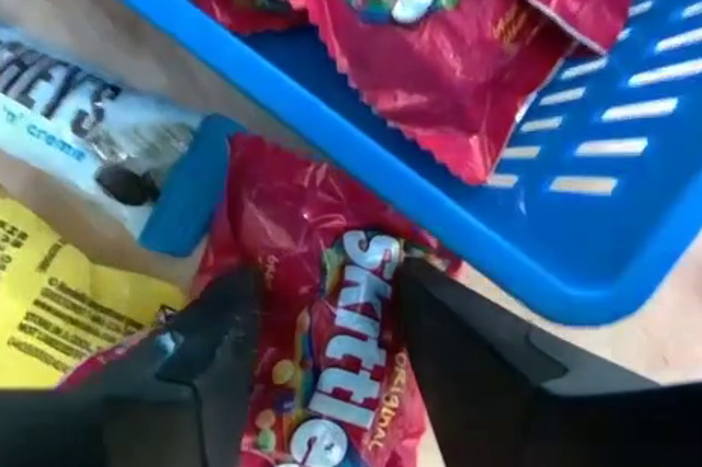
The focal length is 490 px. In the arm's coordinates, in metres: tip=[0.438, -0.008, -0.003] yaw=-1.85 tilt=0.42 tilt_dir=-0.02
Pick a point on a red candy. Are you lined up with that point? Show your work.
Red candy: pixel (304, 224)
Spot straight below the gripper: (340, 288)
Gap right in the picture ~ -0.006 m
Gap up in the picture ~ 0.014 m
Picture right, in the arm's axes = (cos(yaw), sin(yaw)) = (cos(-1.85), sin(-1.85)) = (-0.276, -0.961)
Picture up, in the arm's axes = (-sin(yaw), cos(yaw)) = (0.961, -0.276)
Move = gap right * picture right + gap up * picture up = -0.006 * (-0.276, -0.961) + 0.014 * (0.961, -0.276) = (0.015, 0.002) m
Goal = tip + move = (0.438, -0.008) + (0.015, 0.002) = (0.453, -0.006) m
Distance to move = sqrt(0.015**2 + 0.002**2) = 0.015 m
Lined up (within 0.02 m)? 0.015 < 0.02, so yes
